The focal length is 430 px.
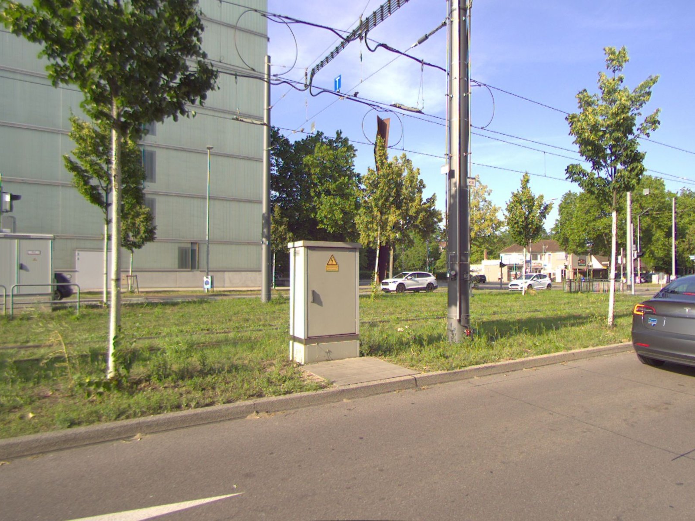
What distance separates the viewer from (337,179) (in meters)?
42.2

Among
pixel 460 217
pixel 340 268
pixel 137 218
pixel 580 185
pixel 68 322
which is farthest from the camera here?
pixel 137 218

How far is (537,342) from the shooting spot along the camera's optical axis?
7188 millimetres

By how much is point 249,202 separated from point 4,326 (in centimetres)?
2879

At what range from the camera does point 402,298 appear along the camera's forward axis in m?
17.9

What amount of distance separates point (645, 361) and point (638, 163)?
14.5ft

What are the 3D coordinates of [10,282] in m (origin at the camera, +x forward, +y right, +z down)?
(12.66, -9.70, 0.61)

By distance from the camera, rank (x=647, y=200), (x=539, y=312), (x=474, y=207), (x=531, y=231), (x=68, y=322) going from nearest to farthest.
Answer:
(x=68, y=322) → (x=539, y=312) → (x=531, y=231) → (x=474, y=207) → (x=647, y=200)

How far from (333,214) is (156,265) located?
15.7 meters

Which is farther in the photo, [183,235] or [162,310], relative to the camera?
[183,235]

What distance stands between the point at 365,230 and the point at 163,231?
16692 mm

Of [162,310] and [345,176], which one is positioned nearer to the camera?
[162,310]

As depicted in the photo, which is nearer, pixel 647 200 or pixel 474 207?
pixel 474 207

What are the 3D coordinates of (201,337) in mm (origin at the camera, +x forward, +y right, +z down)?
(8251, -2770, 1419)

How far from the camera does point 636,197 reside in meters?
63.1

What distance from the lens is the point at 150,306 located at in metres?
14.3

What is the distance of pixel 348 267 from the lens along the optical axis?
20.8ft

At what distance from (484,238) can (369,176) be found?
1125 inches

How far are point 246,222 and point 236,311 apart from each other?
25.5m

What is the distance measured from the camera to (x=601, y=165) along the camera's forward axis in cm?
975

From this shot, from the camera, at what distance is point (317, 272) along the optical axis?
610 centimetres

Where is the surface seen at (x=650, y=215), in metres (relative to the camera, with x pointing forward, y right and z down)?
(63.67, 46.18, -6.67)

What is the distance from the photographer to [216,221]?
36.7 meters
